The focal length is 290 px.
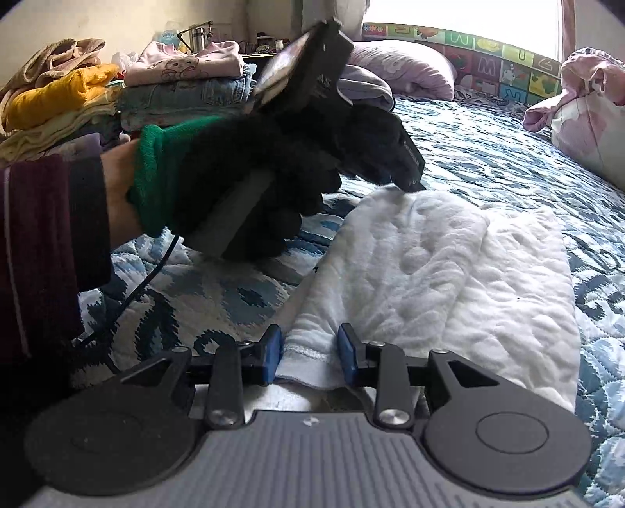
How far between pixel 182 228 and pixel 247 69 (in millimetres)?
413

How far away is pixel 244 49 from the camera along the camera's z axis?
157.1 centimetres

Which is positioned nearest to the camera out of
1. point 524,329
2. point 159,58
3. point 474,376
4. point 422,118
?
point 474,376

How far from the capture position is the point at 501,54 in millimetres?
1003

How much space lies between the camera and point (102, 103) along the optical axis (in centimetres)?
33.7

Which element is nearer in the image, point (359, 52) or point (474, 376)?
point (474, 376)

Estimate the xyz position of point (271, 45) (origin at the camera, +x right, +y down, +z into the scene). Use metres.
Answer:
(-0.239, -1.388, 1.455)

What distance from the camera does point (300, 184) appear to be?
17.2 cm

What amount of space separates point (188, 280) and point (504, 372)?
0.681 ft

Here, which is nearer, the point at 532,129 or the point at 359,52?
the point at 532,129

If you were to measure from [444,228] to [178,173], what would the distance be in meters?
0.154

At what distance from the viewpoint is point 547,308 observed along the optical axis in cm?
12.1

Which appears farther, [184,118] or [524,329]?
[184,118]

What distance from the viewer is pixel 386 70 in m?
0.988

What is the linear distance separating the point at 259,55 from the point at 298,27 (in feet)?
1.641

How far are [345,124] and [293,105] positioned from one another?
3.9cm

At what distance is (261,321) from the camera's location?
176 millimetres

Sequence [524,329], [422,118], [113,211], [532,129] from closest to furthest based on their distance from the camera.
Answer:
1. [524,329]
2. [113,211]
3. [422,118]
4. [532,129]

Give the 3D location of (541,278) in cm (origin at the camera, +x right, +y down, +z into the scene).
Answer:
(14.7, 0.9, 14.0)

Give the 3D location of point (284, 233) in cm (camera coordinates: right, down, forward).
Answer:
(-1.6, -1.9, 17.9)

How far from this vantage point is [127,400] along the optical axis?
0.055 metres

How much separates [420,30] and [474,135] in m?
1.214

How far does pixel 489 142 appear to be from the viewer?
1.773 feet
